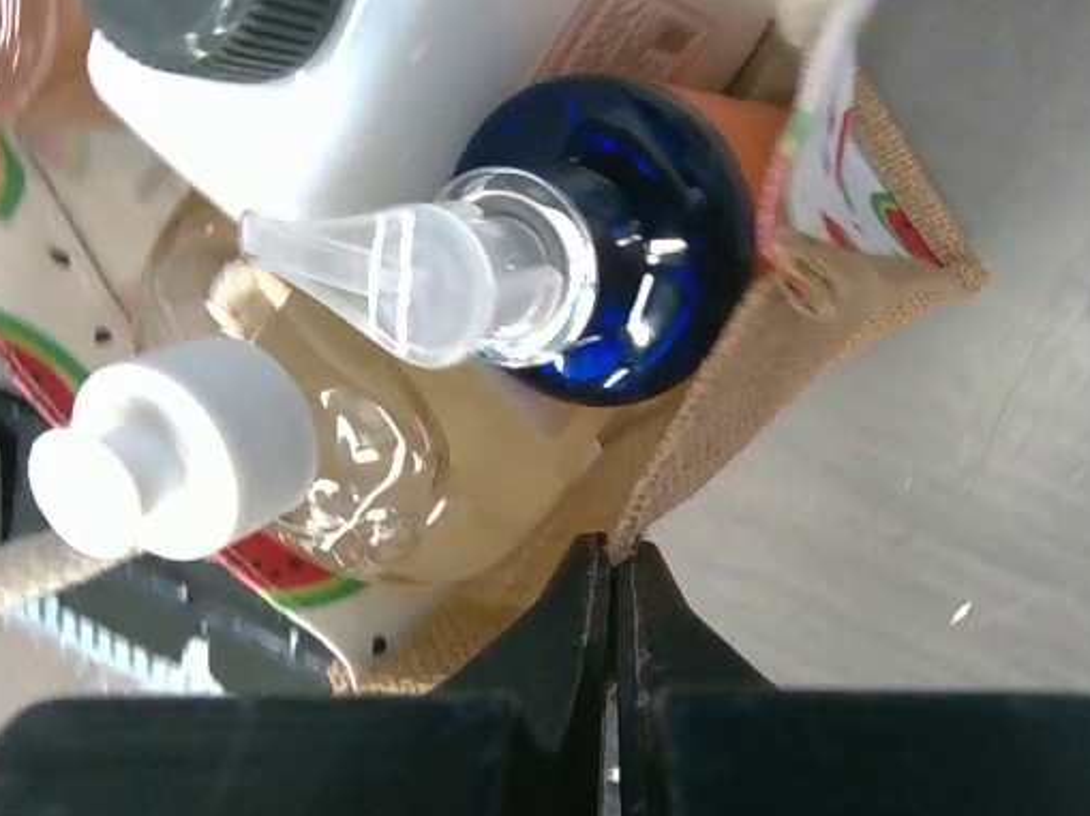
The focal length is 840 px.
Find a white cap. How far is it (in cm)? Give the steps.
Pixel: (168, 448)
Edge pixels: (140, 355), (207, 556)
Apparent size = √((207 - 140)² + (556 - 355)²) = 212 px
Real size ≈ 2.9 cm
Depth = focal length · real size / apparent size = 840 · 2.9 / 212 = 11.5 cm
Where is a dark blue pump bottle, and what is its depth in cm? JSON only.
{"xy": [622, 230], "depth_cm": 13.3}
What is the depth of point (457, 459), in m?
0.168
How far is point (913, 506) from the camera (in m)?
0.287
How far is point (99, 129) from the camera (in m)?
0.190
